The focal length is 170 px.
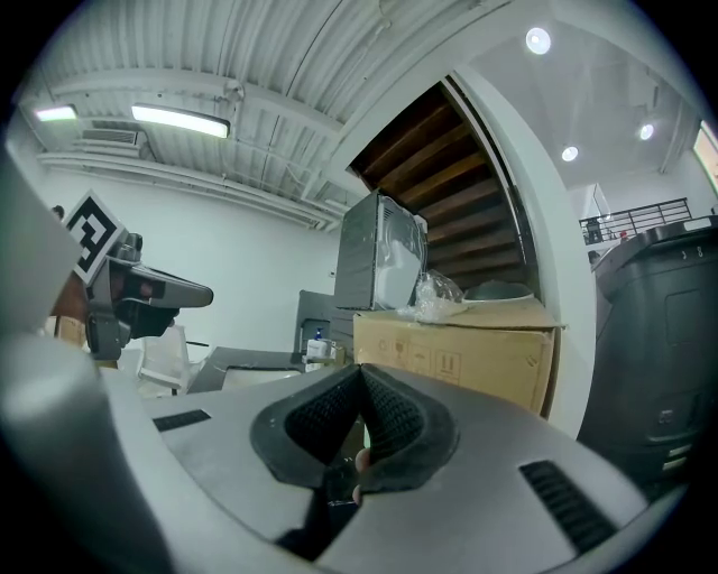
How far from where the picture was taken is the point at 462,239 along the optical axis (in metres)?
1.702

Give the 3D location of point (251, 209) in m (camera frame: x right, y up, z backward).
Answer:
(-1.666, 1.112, -2.209)

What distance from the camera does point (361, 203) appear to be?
1226 millimetres

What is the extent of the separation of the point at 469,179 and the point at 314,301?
2.407 metres

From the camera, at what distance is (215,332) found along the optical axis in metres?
1.783

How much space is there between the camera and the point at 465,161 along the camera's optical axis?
1148 millimetres

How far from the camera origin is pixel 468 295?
1.107 meters

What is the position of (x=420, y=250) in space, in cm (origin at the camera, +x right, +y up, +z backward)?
(44.1, 23.6, -122.0)

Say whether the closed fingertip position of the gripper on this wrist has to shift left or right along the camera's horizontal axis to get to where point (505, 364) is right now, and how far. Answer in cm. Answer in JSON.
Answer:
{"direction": "right", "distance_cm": 22.8}

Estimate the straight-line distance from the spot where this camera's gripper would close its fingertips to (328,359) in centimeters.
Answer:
49.2

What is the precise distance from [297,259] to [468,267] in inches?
94.38

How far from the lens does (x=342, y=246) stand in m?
1.349

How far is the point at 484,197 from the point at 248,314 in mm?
3012

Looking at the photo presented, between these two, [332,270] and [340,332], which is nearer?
[340,332]

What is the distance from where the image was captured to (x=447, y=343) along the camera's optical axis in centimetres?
28.2

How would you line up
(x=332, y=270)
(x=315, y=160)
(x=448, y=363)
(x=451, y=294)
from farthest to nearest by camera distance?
(x=332, y=270), (x=315, y=160), (x=451, y=294), (x=448, y=363)

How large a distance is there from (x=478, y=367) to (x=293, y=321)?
2525 mm

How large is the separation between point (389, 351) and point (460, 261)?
74.66 inches

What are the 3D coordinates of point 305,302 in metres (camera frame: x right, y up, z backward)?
(-0.816, -0.297, -2.414)

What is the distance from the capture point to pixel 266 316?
219.6 cm

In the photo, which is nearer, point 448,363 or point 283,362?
point 448,363

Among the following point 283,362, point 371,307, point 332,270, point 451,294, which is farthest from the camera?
point 332,270

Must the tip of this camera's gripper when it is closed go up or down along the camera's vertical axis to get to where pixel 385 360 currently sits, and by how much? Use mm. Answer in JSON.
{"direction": "down", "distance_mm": 151}

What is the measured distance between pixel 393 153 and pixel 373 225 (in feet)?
3.257

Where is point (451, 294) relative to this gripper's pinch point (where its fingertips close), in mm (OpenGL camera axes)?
(273, 17, -359)

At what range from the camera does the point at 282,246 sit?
2448mm
